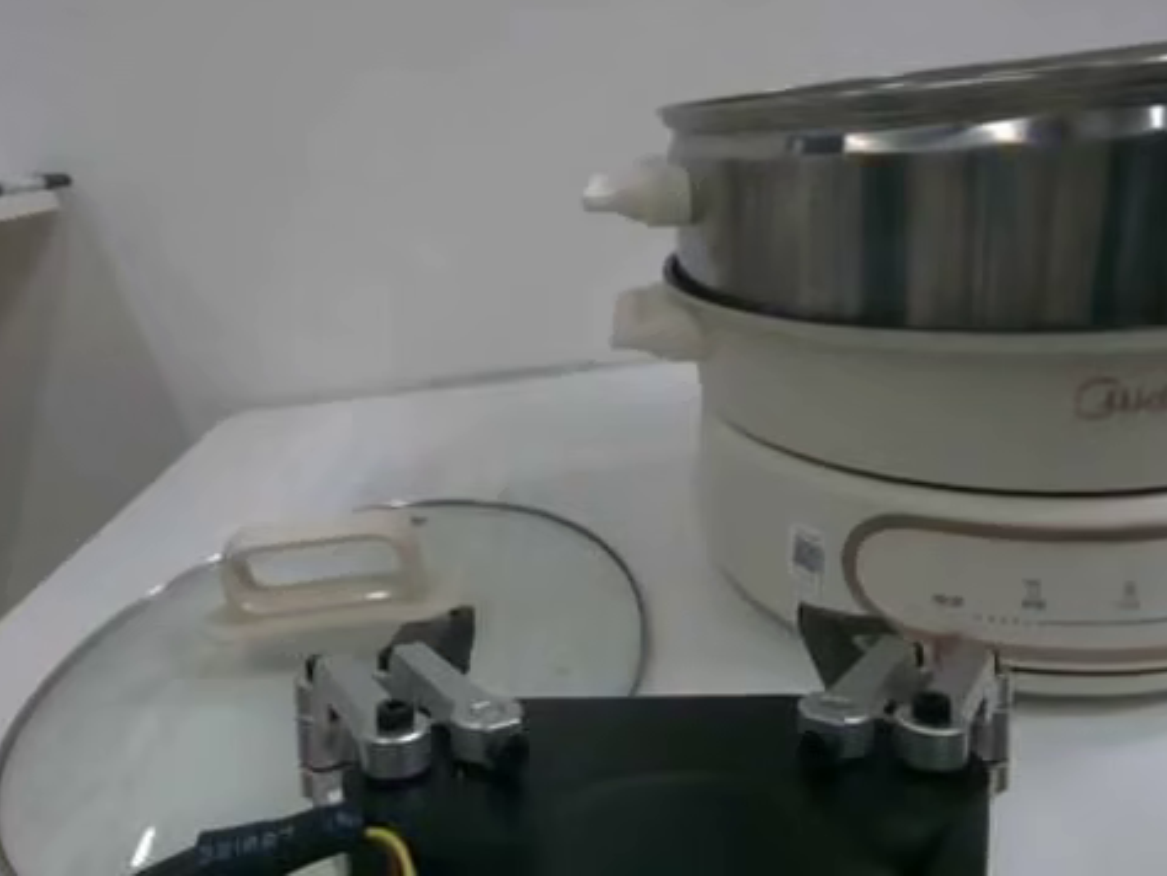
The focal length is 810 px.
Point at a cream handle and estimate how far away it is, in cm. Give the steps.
Pixel: (382, 525)
Edge pixels: (220, 572), (418, 554)
Size in pixels = √((418 - 220)² + (572 - 554)²) = 199 px
Physical size ≈ 8.9 cm
Depth = focal length · physical size / size in pixels = 810 · 8.9 / 199 = 36.2 cm
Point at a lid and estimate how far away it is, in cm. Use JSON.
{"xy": [148, 754], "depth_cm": 33.0}
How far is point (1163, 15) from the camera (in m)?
0.631
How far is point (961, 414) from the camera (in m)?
0.263
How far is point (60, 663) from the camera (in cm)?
40.1
